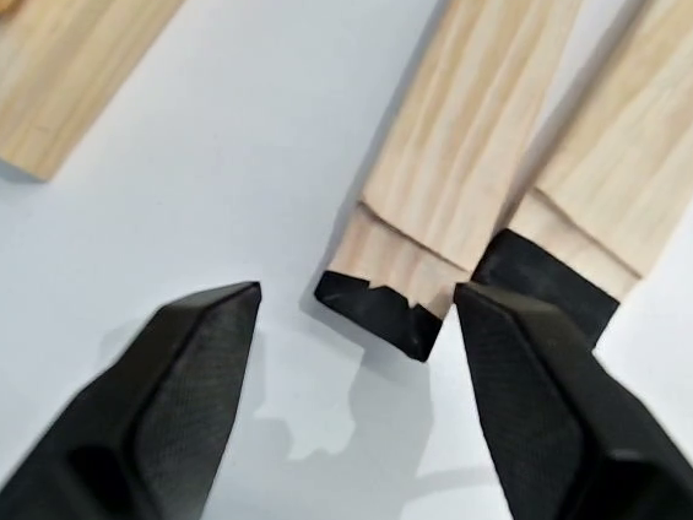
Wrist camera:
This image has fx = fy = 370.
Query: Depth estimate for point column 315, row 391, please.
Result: 11.0 cm
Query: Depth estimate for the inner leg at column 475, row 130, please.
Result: 11.3 cm
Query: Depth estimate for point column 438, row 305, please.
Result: 10.5 cm
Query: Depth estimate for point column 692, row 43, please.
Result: 11.8 cm
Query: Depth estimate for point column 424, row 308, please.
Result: 10.5 cm
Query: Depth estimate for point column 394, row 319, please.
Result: 10.5 cm
